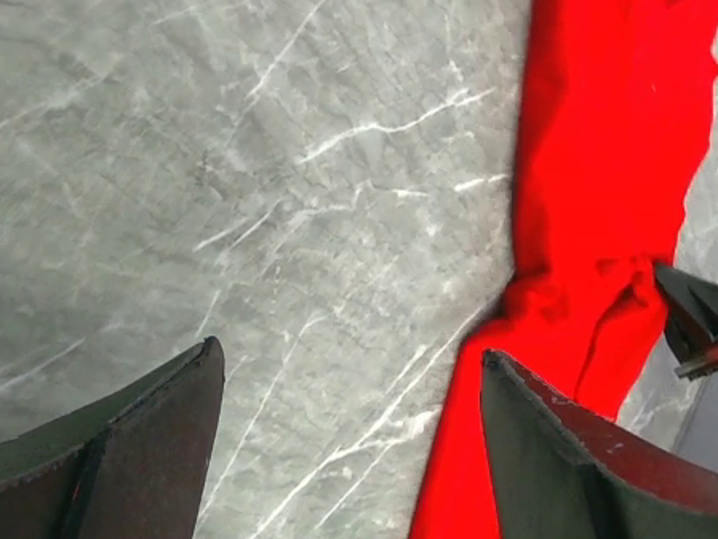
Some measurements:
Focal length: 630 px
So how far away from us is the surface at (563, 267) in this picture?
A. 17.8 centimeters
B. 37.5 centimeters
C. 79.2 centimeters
B
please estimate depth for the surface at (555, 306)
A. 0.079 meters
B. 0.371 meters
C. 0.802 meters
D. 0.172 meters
B
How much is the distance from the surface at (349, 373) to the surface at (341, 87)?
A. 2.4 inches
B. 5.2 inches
B
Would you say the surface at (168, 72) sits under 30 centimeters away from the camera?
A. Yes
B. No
A
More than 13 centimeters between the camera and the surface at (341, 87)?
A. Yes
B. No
A
